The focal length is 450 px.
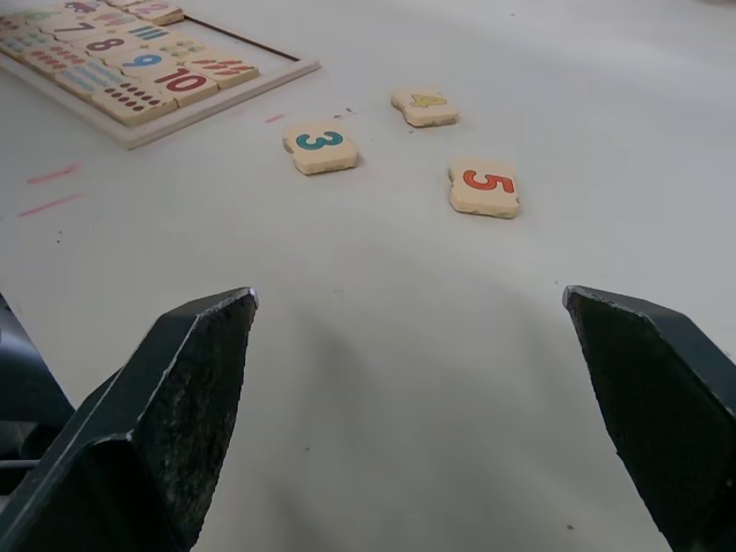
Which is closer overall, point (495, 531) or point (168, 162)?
point (495, 531)

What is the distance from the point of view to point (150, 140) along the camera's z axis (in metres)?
0.207

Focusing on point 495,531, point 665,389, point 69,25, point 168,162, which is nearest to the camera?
point 665,389

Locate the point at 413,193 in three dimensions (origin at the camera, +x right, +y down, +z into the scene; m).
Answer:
(0.020, -0.033, 0.189)

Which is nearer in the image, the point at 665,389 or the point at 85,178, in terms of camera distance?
the point at 665,389

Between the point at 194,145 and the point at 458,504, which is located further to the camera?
the point at 194,145

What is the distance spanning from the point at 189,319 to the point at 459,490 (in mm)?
76

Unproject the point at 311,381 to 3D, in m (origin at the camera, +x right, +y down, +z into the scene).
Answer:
(-0.016, 0.030, 0.125)

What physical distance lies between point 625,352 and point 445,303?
0.072 metres

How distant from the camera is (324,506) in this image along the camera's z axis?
10.3cm

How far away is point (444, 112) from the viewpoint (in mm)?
231

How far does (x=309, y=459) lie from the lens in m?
0.110

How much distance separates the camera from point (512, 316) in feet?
0.472

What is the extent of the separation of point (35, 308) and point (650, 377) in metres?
0.165

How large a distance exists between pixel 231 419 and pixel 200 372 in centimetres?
1.8

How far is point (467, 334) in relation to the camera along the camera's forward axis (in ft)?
0.455

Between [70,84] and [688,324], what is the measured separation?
28.5 cm

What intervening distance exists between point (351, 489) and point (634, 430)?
63 millimetres

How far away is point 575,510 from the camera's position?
0.329ft

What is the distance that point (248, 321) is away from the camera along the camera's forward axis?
99 mm

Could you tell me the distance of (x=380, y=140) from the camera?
0.217 m

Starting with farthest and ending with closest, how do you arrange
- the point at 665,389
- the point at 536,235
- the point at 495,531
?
the point at 536,235
the point at 495,531
the point at 665,389

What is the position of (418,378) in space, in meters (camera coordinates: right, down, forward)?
(0.014, 0.030, 0.127)
